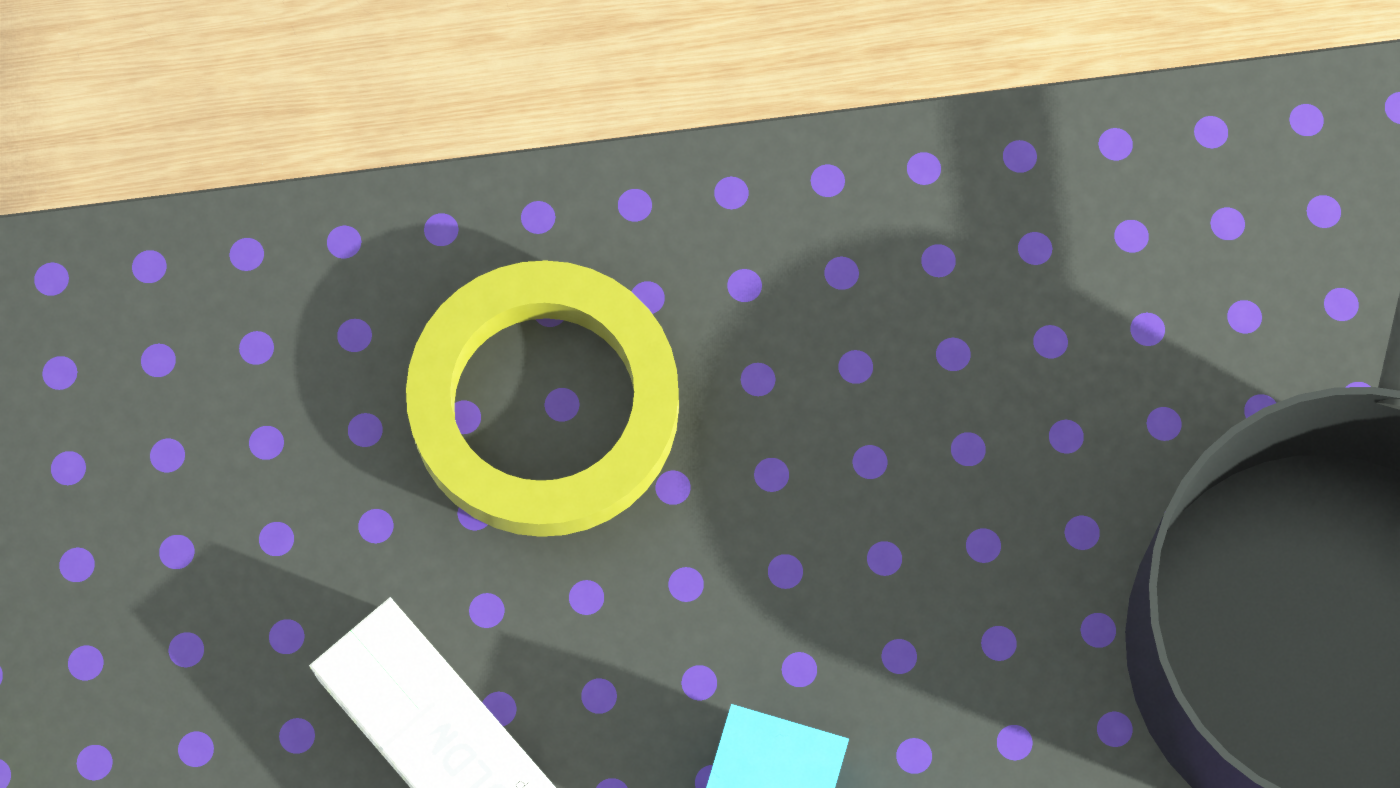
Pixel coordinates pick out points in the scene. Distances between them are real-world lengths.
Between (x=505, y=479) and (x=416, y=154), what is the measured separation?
1.002 metres

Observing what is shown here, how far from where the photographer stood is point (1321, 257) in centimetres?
144.1

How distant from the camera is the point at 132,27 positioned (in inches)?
94.05

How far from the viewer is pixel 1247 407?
4.672 feet

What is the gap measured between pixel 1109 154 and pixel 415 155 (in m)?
0.989

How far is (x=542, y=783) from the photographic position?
134.6 centimetres

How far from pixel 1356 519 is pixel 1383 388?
0.317ft

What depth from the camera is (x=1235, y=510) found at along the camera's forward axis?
4.622ft

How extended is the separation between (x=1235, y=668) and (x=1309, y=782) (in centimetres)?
5.5

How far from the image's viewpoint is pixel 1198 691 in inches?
54.71

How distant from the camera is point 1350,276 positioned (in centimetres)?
143.9

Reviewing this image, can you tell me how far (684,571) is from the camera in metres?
1.406

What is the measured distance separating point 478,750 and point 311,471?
14.8 centimetres

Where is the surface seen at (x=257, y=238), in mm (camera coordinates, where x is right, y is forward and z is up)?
(-188, 1442, 66)

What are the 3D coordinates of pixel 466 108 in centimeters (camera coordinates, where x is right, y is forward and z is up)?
(-16.3, 237.4, 20.0)

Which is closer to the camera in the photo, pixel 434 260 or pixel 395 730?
pixel 395 730

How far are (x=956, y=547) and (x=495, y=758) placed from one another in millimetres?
213

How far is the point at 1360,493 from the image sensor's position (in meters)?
1.411

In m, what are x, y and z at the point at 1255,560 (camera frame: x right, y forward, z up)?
(0.230, 1.403, -0.069)
